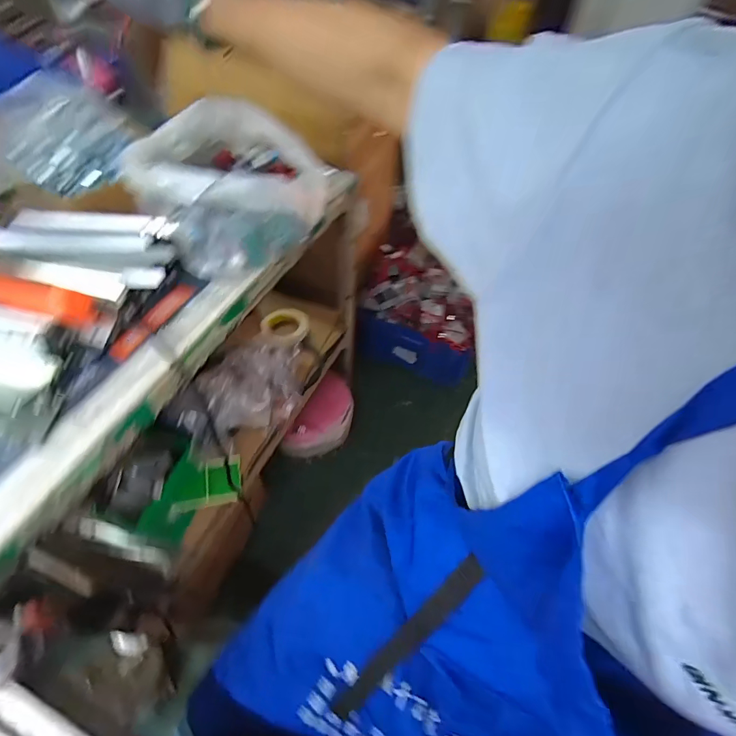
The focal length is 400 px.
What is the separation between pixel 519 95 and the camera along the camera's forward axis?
237mm

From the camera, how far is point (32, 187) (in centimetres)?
54.7

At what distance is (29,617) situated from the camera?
0.30 metres

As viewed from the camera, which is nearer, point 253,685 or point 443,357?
point 253,685

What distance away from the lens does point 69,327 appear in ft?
1.47

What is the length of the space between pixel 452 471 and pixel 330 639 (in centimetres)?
23.4

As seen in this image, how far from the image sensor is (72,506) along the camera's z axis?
15.64 inches

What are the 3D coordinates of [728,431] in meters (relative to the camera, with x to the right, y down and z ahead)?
(0.133, 0.024, 0.147)

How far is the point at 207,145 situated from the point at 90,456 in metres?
0.56

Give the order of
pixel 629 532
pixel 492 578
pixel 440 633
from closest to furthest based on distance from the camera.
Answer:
pixel 629 532 < pixel 492 578 < pixel 440 633

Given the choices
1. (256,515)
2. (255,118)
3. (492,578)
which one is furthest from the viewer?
(256,515)

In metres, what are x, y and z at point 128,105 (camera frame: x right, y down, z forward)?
(-0.609, -0.662, 1.065)

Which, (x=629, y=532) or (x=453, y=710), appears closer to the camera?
(x=629, y=532)

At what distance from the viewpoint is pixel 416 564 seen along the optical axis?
0.41 m

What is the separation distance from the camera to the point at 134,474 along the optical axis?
0.66 metres

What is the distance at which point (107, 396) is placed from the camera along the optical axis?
44.1 centimetres

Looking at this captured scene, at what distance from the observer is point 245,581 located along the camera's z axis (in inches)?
38.34

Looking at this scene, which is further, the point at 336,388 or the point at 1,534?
the point at 336,388

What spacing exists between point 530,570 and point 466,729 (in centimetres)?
26.2

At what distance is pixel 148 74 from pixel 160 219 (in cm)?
63.2

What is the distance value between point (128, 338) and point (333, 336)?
54.6cm

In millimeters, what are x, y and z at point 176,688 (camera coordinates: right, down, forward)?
(-420, 703, 848)

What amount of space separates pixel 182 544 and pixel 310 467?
0.45 meters
